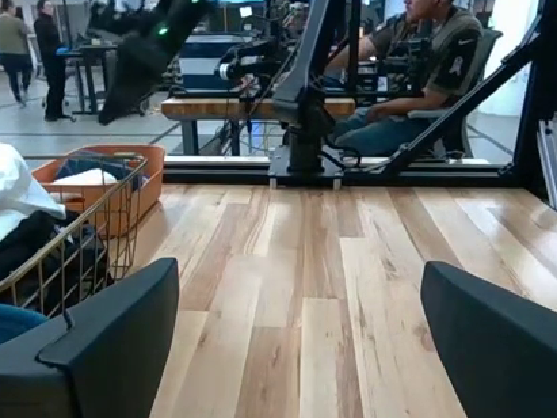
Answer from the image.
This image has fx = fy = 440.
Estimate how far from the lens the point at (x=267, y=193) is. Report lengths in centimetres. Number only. 73.2
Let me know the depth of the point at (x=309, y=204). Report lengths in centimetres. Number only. 68.9
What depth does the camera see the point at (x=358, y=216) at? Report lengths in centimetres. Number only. 64.0
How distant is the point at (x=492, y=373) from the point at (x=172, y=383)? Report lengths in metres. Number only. 0.299
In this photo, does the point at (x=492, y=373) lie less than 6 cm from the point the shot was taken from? No
